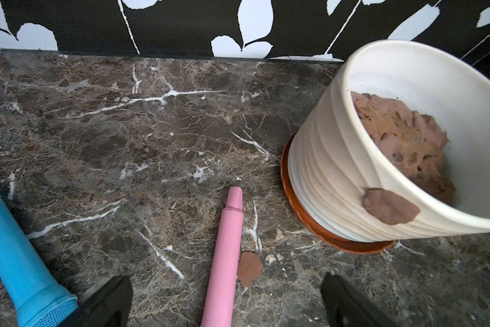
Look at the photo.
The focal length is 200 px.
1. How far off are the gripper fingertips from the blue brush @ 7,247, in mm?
The blue brush @ 7,247 is 285 mm away.
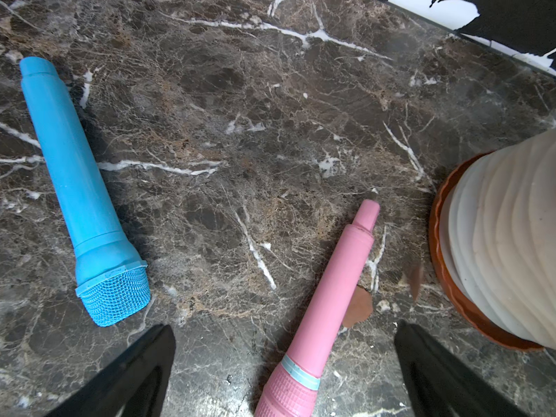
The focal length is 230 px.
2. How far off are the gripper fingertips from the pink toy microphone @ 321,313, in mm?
The pink toy microphone @ 321,313 is 133 mm away.
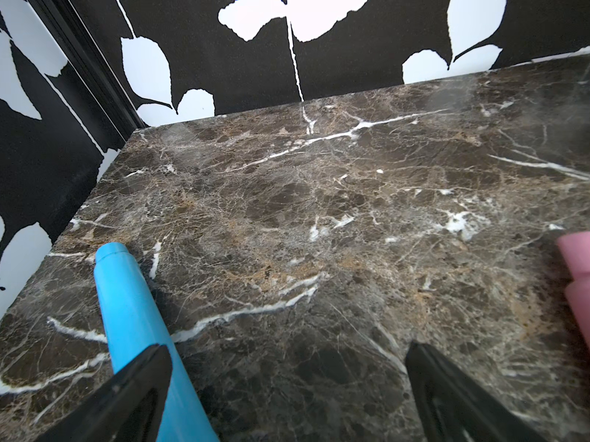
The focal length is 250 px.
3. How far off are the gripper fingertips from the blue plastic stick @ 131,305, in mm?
The blue plastic stick @ 131,305 is 131 mm away.
